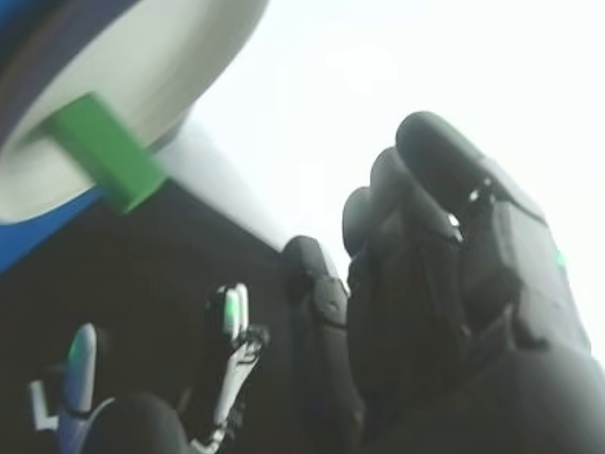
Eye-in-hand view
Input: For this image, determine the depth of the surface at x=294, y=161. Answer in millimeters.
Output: Its depth is about 526 mm.
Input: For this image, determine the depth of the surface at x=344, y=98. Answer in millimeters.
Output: Its depth is about 444 mm.
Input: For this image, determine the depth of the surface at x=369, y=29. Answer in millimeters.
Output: Its depth is about 389 mm.
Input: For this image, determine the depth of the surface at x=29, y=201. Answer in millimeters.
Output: Its depth is about 314 mm.
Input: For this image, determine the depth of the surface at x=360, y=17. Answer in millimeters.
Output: Its depth is about 385 mm.
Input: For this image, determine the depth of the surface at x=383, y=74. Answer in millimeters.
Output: Its depth is about 411 mm.
